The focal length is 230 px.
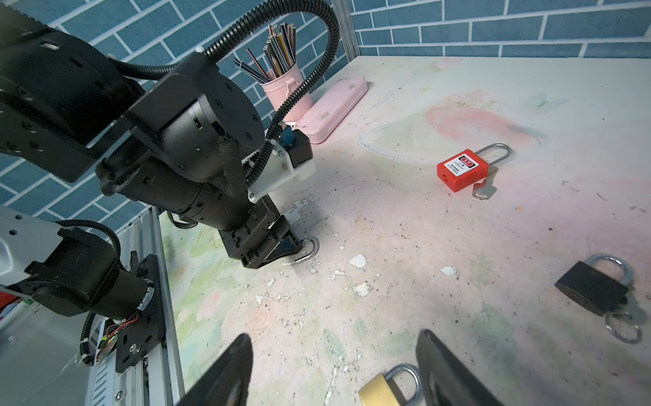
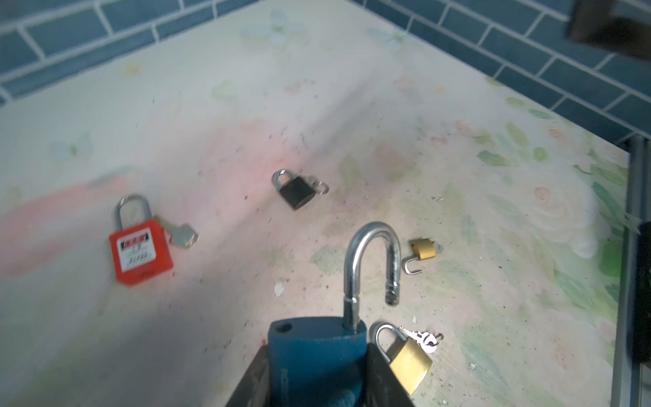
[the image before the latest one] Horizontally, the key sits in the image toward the right.
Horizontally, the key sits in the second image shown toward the left.
